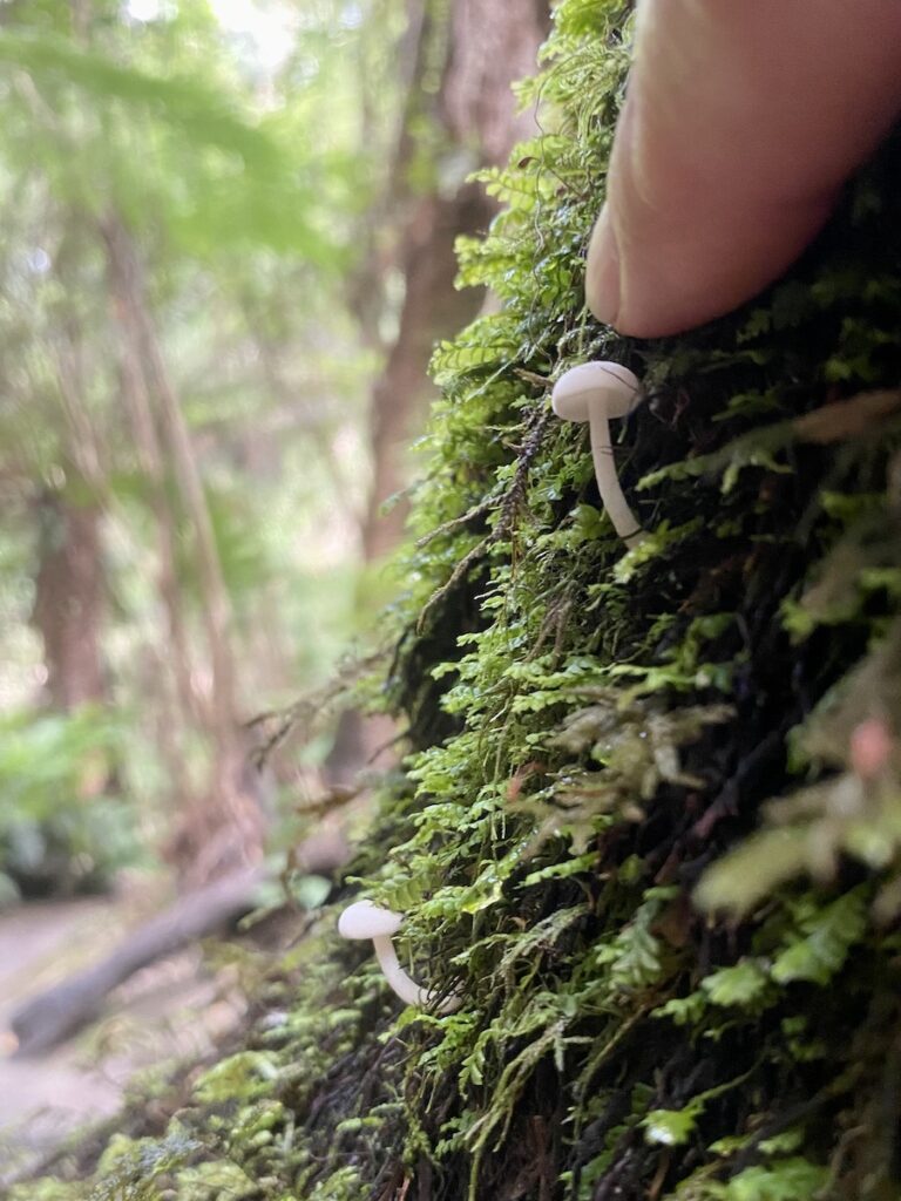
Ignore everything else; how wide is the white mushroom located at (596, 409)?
6 millimetres
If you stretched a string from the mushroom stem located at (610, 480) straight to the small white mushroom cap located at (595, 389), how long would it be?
7 millimetres
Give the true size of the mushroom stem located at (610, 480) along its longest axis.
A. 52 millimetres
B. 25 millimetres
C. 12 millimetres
C. 12 millimetres
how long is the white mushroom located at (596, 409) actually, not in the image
15 millimetres
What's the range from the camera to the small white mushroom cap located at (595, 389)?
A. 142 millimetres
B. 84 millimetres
B. 84 millimetres
